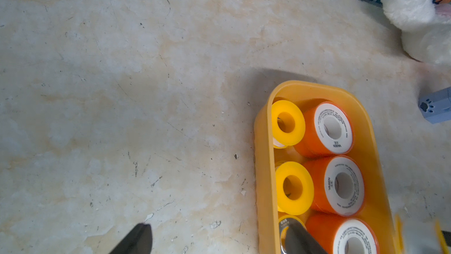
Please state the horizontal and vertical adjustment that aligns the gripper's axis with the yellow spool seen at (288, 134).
Right 84 mm; down 41 mm.
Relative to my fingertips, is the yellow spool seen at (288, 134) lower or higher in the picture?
Higher.
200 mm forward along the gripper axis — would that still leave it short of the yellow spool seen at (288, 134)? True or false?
False.
